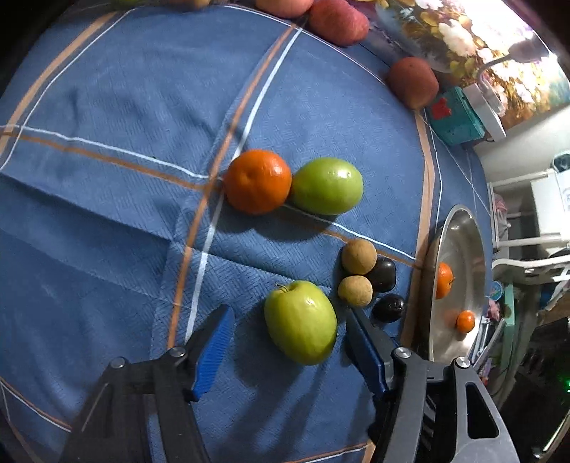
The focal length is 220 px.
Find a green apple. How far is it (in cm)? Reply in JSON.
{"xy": [299, 314], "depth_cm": 10.5}
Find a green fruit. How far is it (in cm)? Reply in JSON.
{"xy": [327, 185], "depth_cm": 11.5}
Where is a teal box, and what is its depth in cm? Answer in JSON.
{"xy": [452, 116], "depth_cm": 22.1}
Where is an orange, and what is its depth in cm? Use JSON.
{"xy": [258, 179], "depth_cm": 10.4}
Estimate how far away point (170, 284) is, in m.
0.10
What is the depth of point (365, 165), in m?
0.17
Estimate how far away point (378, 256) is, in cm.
17.3
